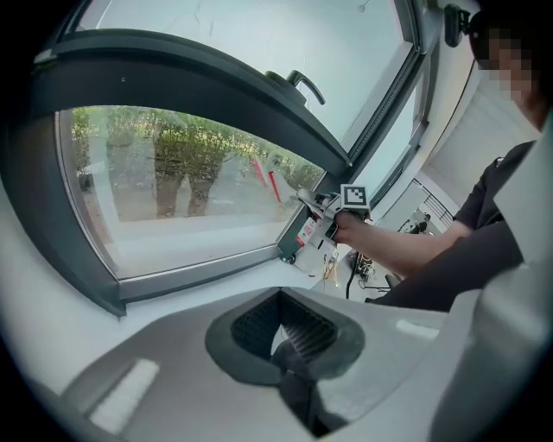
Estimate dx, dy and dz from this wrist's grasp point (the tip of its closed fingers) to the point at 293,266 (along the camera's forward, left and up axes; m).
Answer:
(0.736, -0.094, -0.256)

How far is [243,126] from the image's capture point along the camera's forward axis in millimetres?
214

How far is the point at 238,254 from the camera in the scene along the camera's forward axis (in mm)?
658

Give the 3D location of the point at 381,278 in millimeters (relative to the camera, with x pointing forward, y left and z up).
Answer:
(1992, -1979, -1115)

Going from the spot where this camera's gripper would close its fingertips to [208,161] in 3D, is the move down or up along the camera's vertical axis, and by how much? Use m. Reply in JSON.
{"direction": "up", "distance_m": 0.217}

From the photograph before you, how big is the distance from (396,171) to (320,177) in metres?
1.998

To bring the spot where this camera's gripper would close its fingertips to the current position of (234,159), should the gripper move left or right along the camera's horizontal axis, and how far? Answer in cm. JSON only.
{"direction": "left", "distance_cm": 13.8}

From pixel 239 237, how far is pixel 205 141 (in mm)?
470

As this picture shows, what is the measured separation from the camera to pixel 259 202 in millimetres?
556

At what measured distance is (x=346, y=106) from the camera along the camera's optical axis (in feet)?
1.165

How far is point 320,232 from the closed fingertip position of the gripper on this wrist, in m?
0.234

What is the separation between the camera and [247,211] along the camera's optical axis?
548 millimetres

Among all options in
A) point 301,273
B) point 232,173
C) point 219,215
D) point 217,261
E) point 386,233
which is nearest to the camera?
point 386,233

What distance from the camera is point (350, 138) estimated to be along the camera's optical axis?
0.468 m

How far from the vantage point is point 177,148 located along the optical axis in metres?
0.245

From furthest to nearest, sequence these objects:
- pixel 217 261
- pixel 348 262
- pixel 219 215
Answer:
pixel 348 262
pixel 217 261
pixel 219 215

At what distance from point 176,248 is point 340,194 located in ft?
1.925

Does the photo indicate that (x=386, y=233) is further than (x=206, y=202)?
No

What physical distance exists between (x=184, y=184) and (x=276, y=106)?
31.2 centimetres

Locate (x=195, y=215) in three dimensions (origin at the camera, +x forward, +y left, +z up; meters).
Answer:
(0.410, 0.287, 0.018)

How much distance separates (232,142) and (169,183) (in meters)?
0.206

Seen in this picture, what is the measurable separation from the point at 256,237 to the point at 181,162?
536mm

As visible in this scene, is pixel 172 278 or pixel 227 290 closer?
pixel 172 278

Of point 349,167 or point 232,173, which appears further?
point 349,167

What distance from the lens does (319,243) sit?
2.556ft

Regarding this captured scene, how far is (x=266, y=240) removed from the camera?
0.803 m

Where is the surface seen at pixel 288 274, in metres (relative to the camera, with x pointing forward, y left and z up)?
(0.778, -0.062, -0.336)
